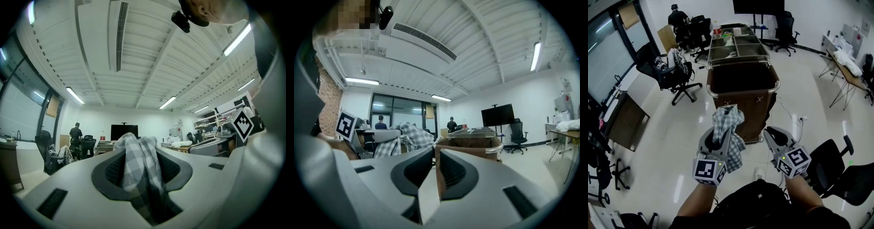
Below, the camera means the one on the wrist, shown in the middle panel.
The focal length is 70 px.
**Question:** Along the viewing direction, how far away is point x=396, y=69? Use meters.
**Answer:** 1.71 meters.

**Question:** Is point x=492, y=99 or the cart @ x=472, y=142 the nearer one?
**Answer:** The cart @ x=472, y=142.

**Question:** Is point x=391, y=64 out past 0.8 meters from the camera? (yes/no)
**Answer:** Yes.

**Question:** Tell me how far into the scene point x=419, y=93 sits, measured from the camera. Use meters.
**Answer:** 3.29 meters.

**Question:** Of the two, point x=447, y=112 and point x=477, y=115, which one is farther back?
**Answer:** Point x=447, y=112.

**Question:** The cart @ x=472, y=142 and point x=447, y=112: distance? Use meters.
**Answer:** 3.80 meters.

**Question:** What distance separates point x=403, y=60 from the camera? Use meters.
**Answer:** 1.20 meters.

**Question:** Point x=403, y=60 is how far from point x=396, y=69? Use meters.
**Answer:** 0.76 meters.

